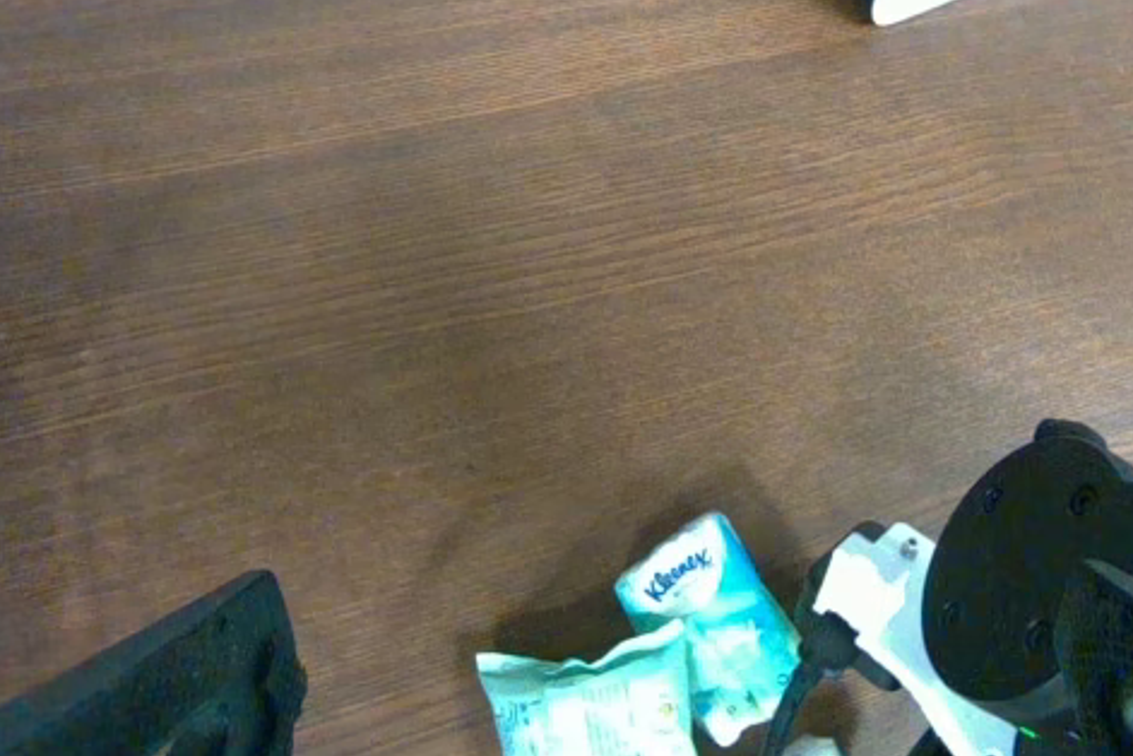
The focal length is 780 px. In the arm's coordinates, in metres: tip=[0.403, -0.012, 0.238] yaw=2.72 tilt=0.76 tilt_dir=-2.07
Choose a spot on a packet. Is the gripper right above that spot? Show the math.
Packet: pixel (595, 713)
Where the gripper would land: (634, 585)
Error right in the picture ≈ -0.014 m
Error up in the picture ≈ -0.047 m
Picture right, in the arm's axes = (cos(yaw), sin(yaw)) = (cos(2.72), sin(2.72)) = (-0.912, 0.409)
Picture up, in the arm's axes = (-sin(yaw), cos(yaw)) = (-0.409, -0.912)
Move = error right × picture right + error up × picture up = -0.014 × (-0.912, 0.409) + (-0.047) × (-0.409, -0.912) = (0.032, 0.037) m
Target = tip + move = (0.403, -0.012) + (0.032, 0.037) = (0.435, 0.025) m
Distance to move = √(0.032² + 0.037²) = 0.049 m
Lined up (within 0.02 m)? 0.049 ≥ 0.02, so no
